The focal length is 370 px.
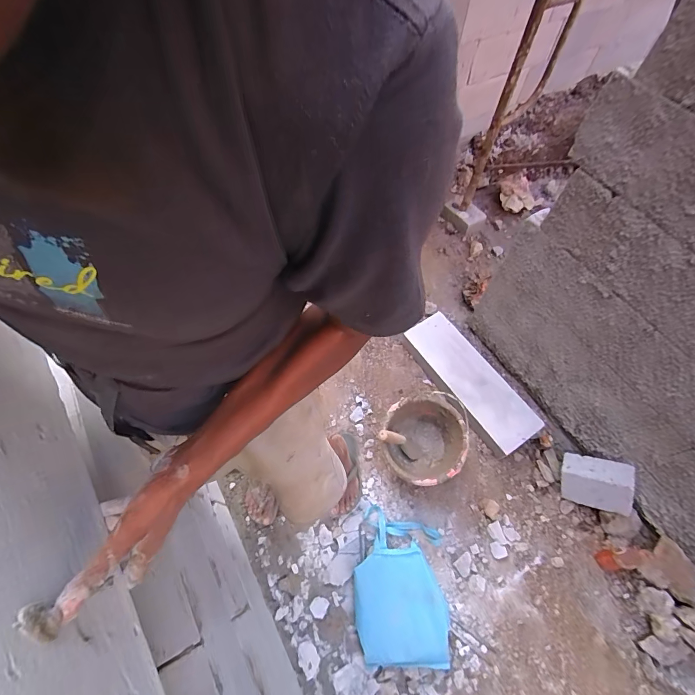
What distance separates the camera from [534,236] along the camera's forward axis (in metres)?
1.067

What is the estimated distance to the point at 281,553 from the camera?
3.849ft

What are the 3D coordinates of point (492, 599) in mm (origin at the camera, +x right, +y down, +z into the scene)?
(430, 747, 1089)

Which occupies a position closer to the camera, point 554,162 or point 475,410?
point 475,410

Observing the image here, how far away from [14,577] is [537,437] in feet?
4.640

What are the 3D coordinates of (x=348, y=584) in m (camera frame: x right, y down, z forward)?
(0.004, 0.719, 1.112)

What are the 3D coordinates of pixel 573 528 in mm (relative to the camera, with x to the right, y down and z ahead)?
(726, 582, 1178)

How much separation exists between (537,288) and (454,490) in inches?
27.78

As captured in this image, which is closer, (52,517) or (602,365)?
(52,517)

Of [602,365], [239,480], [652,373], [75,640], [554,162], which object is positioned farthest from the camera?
[554,162]

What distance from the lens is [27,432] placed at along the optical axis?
37.5 cm

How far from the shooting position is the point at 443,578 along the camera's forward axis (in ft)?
3.677

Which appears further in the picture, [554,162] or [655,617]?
[554,162]

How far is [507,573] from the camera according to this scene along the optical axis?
1.120 metres

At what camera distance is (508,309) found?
4.263 ft

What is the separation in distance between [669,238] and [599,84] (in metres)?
1.477

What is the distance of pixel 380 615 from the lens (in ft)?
3.408

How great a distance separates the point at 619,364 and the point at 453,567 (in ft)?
2.525

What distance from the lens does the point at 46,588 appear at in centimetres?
29.5

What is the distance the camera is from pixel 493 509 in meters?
1.214

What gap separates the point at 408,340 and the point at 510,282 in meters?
0.422

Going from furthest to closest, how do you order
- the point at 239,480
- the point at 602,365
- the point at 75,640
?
the point at 239,480
the point at 602,365
the point at 75,640

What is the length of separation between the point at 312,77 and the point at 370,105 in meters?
0.022
